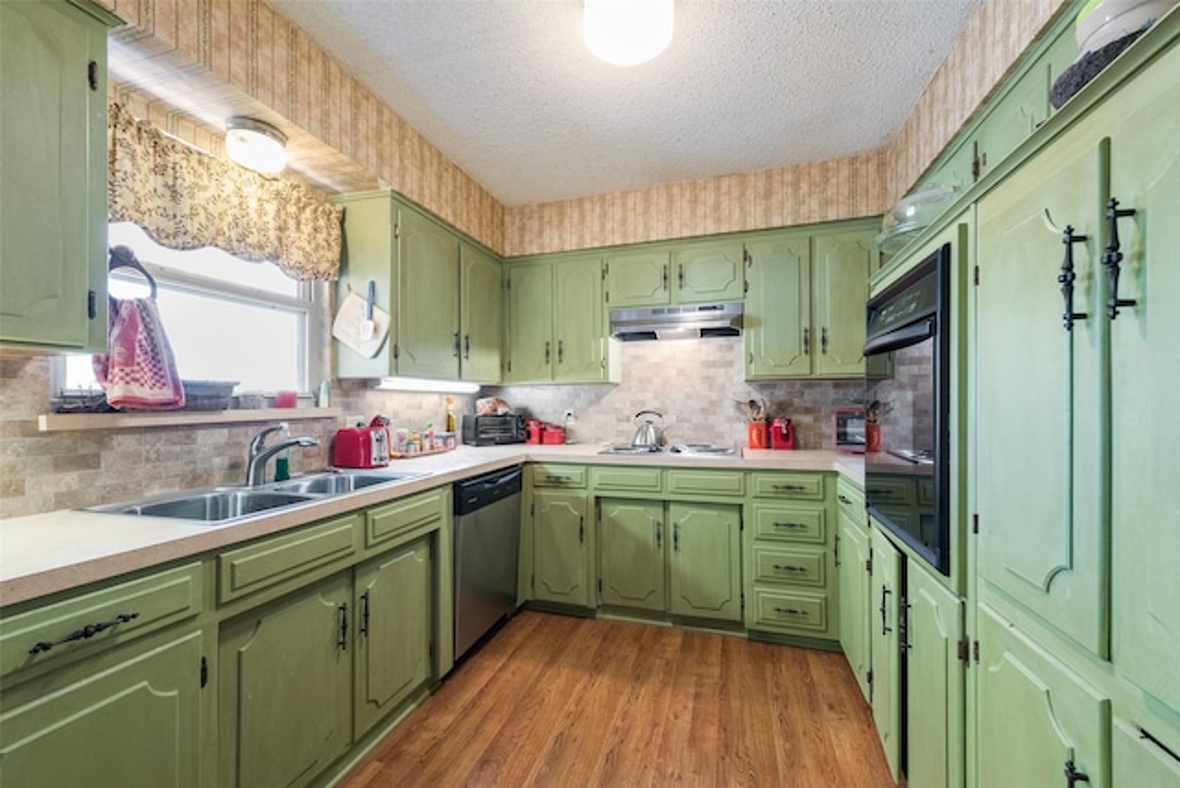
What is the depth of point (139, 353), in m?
1.430
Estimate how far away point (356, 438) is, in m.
2.225
